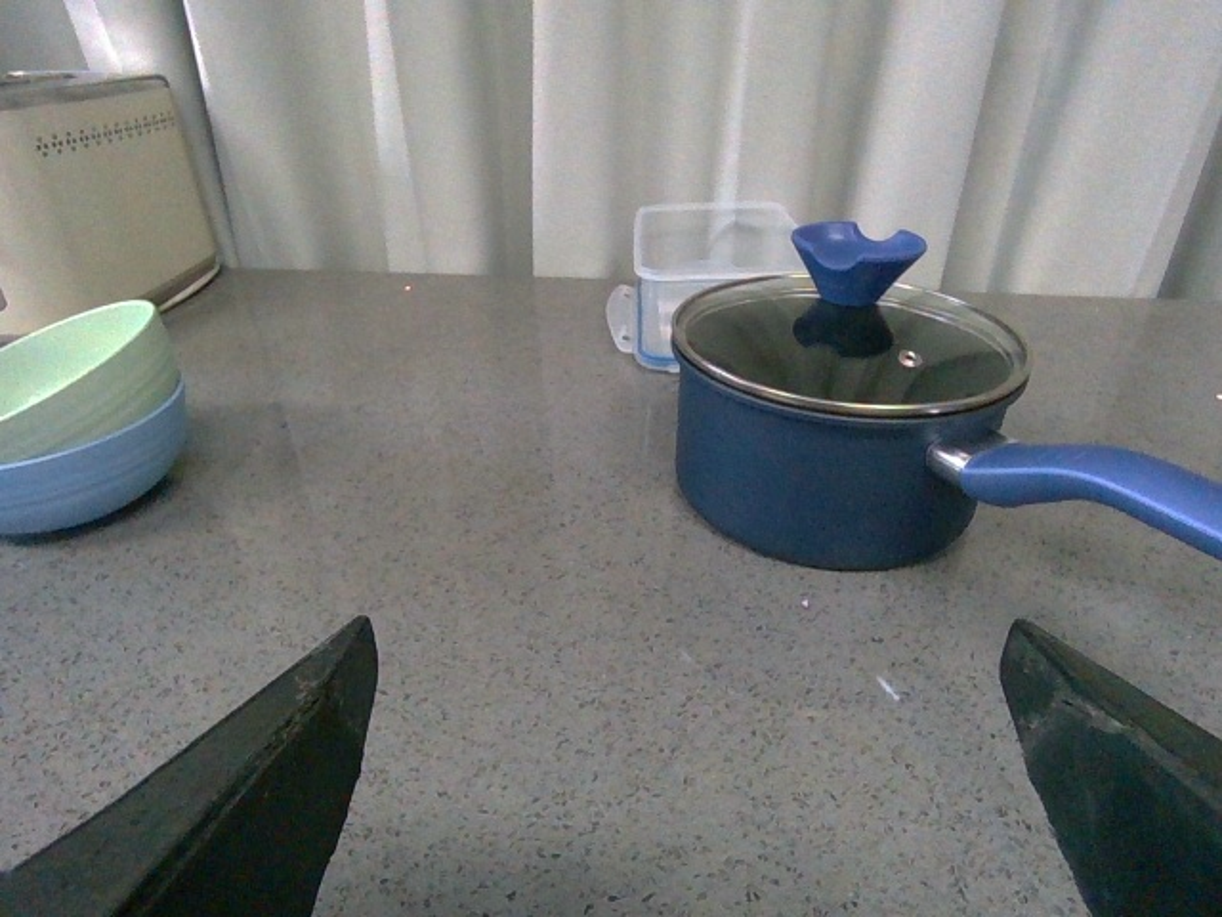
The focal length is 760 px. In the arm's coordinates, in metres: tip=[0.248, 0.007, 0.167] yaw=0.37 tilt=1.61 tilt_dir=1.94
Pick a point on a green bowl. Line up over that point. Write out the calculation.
Green bowl: at (96, 371)
Spot straight below the gripper: below the picture
Error right in the picture ≈ -0.246 m
Error up in the picture ≈ 0.247 m
Picture right, in the arm's axes = (cos(yaw), sin(yaw)) = (cos(0.37), sin(0.37)) = (0.932, 0.362)
Picture up, in the arm's axes = (-sin(yaw), cos(yaw)) = (-0.362, 0.932)
Move = error right · picture right + error up · picture up = -0.246 · (0.932, 0.362) + 0.247 · (-0.362, 0.932) = (-0.319, 0.141) m
New position = tip + move = (0.248, 0.007) + (-0.319, 0.141) = (-0.071, 0.148) m
Length of the move = √((-0.319)² + 0.141²) = 0.349 m
Lined up before the move (within 0.02 m)? 0.349 ≥ 0.02, so no
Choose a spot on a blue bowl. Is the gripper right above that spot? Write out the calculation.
Blue bowl: at (69, 488)
Spot straight below the gripper: below the picture
Error right in the picture ≈ -0.266 m
Error up in the picture ≈ 0.230 m
Picture right, in the arm's axes = (cos(yaw), sin(yaw)) = (cos(0.37), sin(0.37)) = (0.932, 0.362)
Picture up, in the arm's axes = (-sin(yaw), cos(yaw)) = (-0.362, 0.932)
Move = error right · picture right + error up · picture up = -0.266 · (0.932, 0.362) + 0.230 · (-0.362, 0.932) = (-0.331, 0.118) m
New position = tip + move = (0.248, 0.007) + (-0.331, 0.118) = (-0.083, 0.125) m
Length of the move = √((-0.331)² + 0.118²) = 0.351 m
Lined up (within 0.02 m)? 0.351 ≥ 0.02, so no
